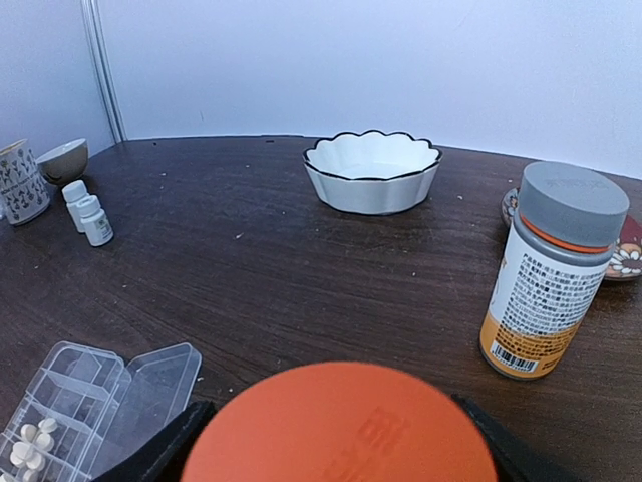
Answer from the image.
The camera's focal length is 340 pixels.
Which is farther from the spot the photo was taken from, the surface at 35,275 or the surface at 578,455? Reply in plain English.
The surface at 35,275 is farther.
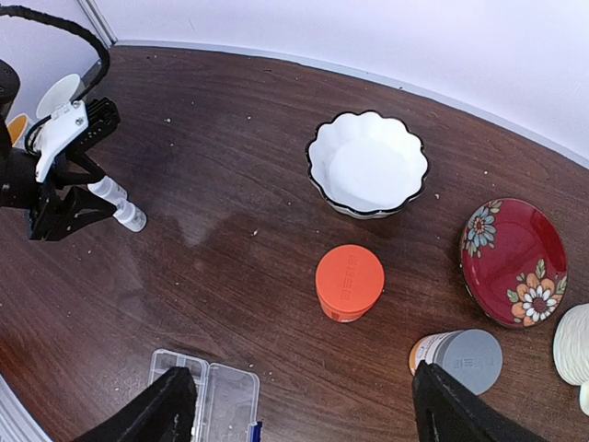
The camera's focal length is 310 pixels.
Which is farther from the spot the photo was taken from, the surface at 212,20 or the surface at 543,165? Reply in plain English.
The surface at 212,20 is farther.
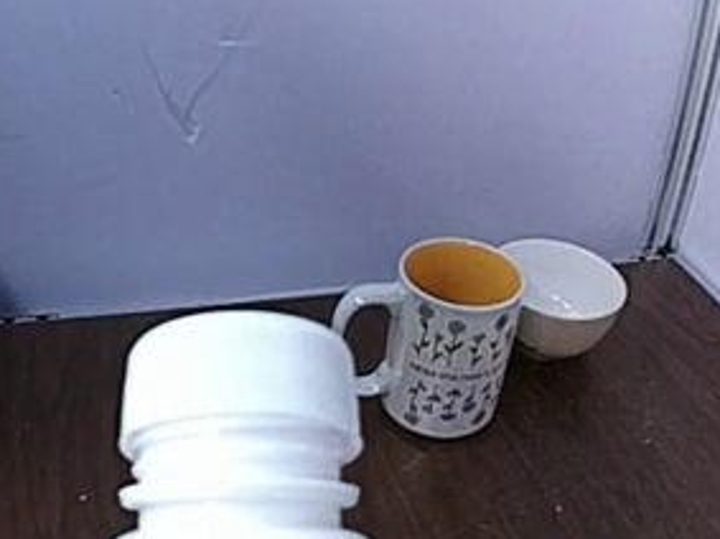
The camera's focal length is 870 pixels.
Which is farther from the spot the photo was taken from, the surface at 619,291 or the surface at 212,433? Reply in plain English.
The surface at 619,291 is farther.
